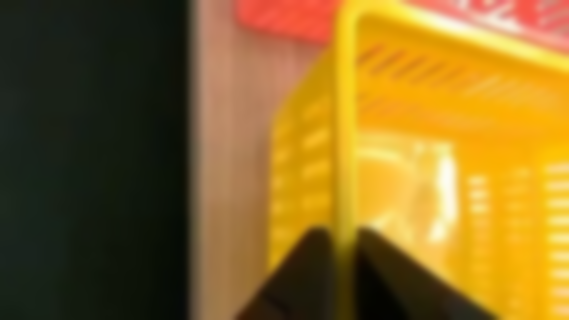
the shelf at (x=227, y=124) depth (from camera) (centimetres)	18.4
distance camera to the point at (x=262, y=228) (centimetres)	18.4
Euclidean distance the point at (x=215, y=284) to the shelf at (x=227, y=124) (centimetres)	5.5
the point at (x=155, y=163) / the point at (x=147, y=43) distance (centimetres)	5.1
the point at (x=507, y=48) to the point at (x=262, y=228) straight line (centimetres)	9.9
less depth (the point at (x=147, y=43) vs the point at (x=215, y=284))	point at (x=215, y=284)
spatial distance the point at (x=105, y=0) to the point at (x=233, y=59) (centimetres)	6.7
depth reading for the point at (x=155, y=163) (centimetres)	21.3
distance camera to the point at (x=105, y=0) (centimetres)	21.6
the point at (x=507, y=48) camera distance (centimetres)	13.2
